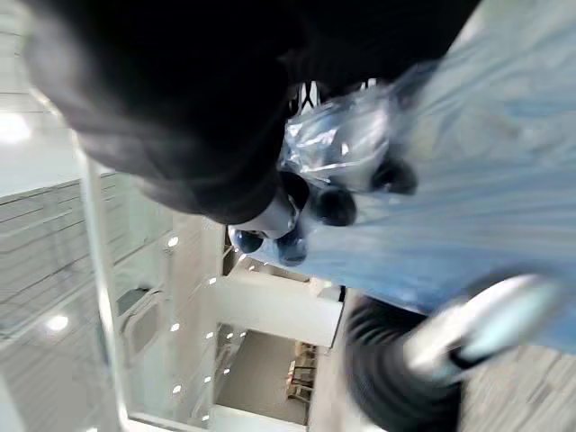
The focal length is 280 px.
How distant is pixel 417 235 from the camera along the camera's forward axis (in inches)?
3.32

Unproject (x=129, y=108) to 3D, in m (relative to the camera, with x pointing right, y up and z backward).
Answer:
(-0.020, 0.016, -0.038)

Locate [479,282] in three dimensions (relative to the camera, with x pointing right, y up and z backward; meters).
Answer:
(0.057, -0.015, -0.080)

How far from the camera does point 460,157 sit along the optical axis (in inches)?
3.00

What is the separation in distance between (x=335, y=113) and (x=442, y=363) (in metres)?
0.07

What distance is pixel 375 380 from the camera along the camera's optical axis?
75 millimetres

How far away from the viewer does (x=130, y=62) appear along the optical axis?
3.5 centimetres

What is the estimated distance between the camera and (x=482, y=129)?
7.2 centimetres

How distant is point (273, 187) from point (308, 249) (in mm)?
66

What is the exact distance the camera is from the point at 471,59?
65 mm

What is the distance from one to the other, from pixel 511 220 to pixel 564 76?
0.03 m

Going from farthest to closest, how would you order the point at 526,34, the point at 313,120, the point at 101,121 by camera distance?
the point at 313,120 → the point at 526,34 → the point at 101,121

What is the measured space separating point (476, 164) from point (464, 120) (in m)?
0.01

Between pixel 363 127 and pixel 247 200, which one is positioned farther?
pixel 363 127

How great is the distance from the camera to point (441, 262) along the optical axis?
8.4cm

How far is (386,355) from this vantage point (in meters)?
0.07

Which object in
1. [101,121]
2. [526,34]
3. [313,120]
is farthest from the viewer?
[313,120]

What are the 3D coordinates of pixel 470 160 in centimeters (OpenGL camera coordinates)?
(5.2, 1.8, -7.6)

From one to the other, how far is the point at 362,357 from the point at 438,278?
0.03m

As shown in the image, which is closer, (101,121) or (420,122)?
(101,121)

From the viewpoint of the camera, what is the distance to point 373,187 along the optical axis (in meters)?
0.09
